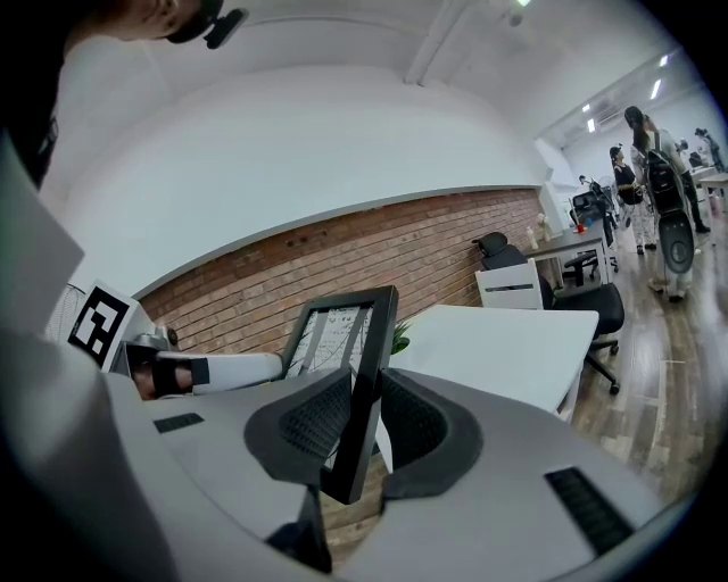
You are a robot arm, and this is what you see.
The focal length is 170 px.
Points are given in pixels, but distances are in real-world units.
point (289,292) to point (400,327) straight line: 63 cm
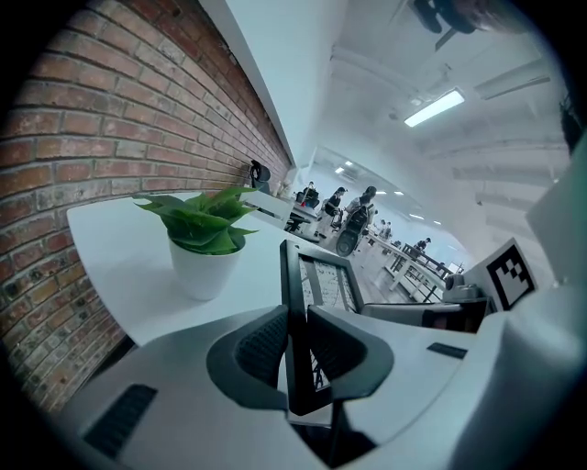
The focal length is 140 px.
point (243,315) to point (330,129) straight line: 341 cm
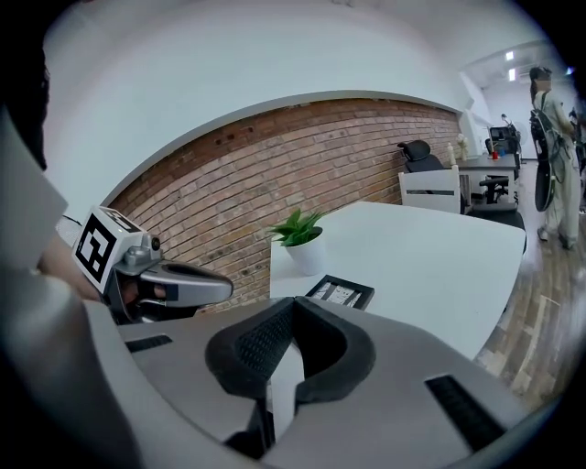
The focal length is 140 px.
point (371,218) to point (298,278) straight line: 39 cm
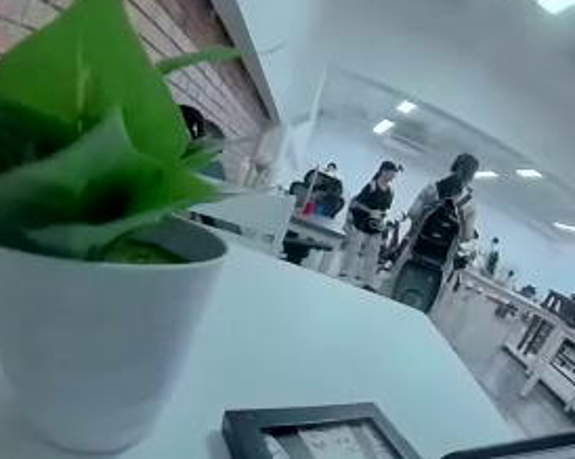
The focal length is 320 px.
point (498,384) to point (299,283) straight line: 289 cm
